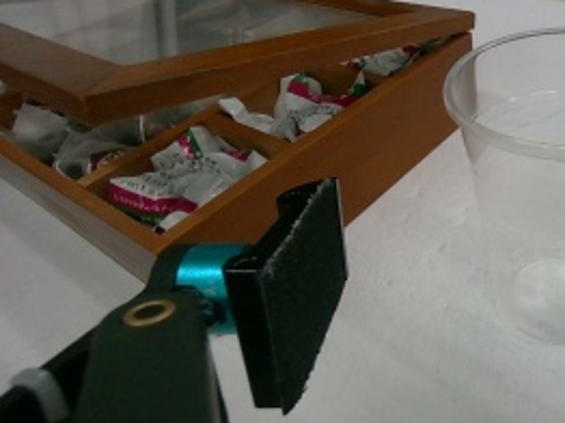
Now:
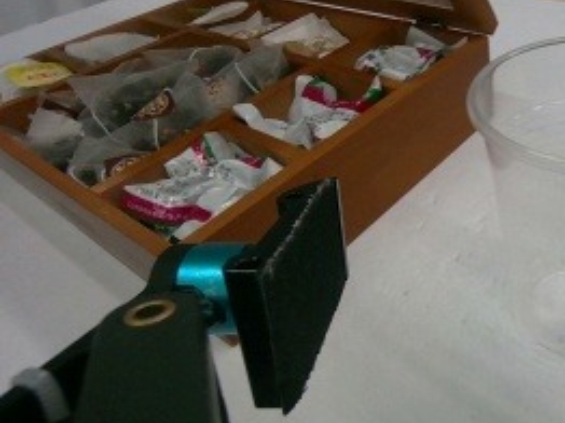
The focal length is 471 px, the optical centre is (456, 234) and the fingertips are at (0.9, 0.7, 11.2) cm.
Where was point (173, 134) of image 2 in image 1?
[159, 129]
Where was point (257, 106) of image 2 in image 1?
[243, 101]
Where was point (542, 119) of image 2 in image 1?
[519, 110]
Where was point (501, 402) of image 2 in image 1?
[481, 385]
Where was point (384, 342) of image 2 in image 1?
[369, 329]
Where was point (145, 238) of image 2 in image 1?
[132, 230]
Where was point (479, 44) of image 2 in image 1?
[462, 39]
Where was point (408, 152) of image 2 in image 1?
[393, 146]
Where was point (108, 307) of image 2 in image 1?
[96, 300]
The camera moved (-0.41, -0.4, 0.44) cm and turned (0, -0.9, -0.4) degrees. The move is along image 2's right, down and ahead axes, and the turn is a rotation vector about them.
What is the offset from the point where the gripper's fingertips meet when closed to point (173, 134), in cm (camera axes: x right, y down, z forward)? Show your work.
Match in image 1: (159, 129)
Lens distortion: small
With the camera's turn undone = (159, 129) rotated by (0, 0.9, 0.4) degrees = (170, 128)
Disparity in y = 128 - 134 = -6 px, too small to triangulate
Depth by eye: about 22.8 cm
Right of the camera = (x - centre x) * depth / focal length = (173 - 456) * 22.8 / 471 = -13.7 cm
Down from the camera = (y - centre y) * depth / focal length = (134 - 234) * 22.8 / 471 = -4.8 cm
Offset = (right, down, depth) - fingertips = (-13.7, -4.8, 22.8) - (0.9, 0.7, 11.2) = (-14.6, -5.5, 11.6) cm
Is that point where the fingertips would close? no
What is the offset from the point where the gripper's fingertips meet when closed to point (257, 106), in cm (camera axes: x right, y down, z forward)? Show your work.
Match in image 1: (243, 101)
Lens distortion: small
With the camera's turn undone = (243, 101) rotated by (0, 0.9, 0.4) degrees = (253, 100)
Disparity in y = 100 - 106 = -6 px, too small to triangulate
Depth by eye: about 22.6 cm
Right of the camera = (x - centre x) * depth / focal length = (257 - 456) * 22.6 / 471 = -9.5 cm
Down from the camera = (y - centre y) * depth / focal length = (106 - 234) * 22.6 / 471 = -6.1 cm
Offset = (right, down, depth) - fingertips = (-9.5, -6.1, 22.6) - (0.9, 0.7, 11.2) = (-10.4, -6.8, 11.4) cm
Is that point where the fingertips would close? no
